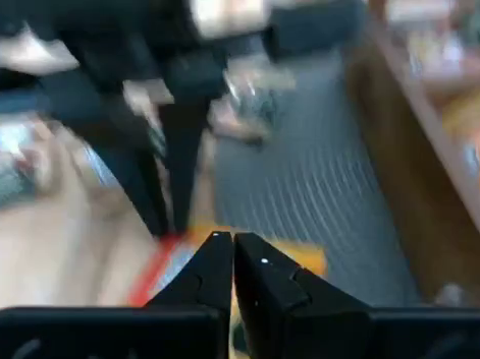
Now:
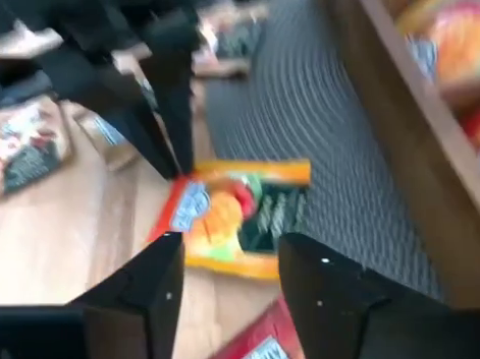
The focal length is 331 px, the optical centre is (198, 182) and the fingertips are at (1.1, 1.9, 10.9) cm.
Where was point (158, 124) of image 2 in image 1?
[158, 171]
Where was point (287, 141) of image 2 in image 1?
[299, 221]
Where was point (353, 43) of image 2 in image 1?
[385, 134]
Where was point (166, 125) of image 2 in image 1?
[168, 176]
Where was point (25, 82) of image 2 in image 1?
[19, 95]
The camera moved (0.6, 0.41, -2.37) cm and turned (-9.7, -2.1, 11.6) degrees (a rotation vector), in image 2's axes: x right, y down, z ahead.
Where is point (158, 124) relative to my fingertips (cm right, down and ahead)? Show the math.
Match in image 1: (158, 171)
Lens distortion: small
Without the rotation = (158, 171) rotated by (9.7, 2.1, -11.6) degrees = (162, 122)
Shift in x = 162 - 158 = 4 px, too small to triangulate
Depth ≈ 19.9 cm
Right of the camera = (x - centre x) · depth / focal length = (158 - 198) · 19.9 / 331 = -2.4 cm
Down from the camera = (y - centre y) · depth / focal length = (124 - 182) · 19.9 / 331 = -3.5 cm
From the fingertips = (right, down, depth) - fingertips = (-2.4, -3.5, 19.9) - (1.1, 1.9, 10.9) = (-3.5, -5.4, 9.0) cm
Between the fingers? no
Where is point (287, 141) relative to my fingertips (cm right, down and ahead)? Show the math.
Match in image 1: (299, 221)
Lens distortion: small
Without the rotation = (299, 221) rotated by (9.7, 2.1, -11.6) degrees = (313, 143)
Shift in x = 313 - 287 = 26 px
Pixels from centre = 313 - 198 = 115 px
Depth = (focal length · move right - pixels from centre · move ahead) / shift = (331 · 0.6 - 115 · (-2.37)) / 26 = (198.6 - (-272.55)) / 26 = 471.15 / 26 = 18.1 cm
Right of the camera = (x - centre x) · depth / focal length = (287 - 198) · 18.1 / 331 = 4.9 cm
Down from the camera = (y - centre y) · depth / focal length = (141 - 182) · 18.1 / 331 = -2.2 cm
From the fingertips = (right, down, depth) - fingertips = (4.9, -2.2, 18.1) - (1.1, 1.9, 10.9) = (3.8, -4.1, 7.2) cm
Between the fingers? no
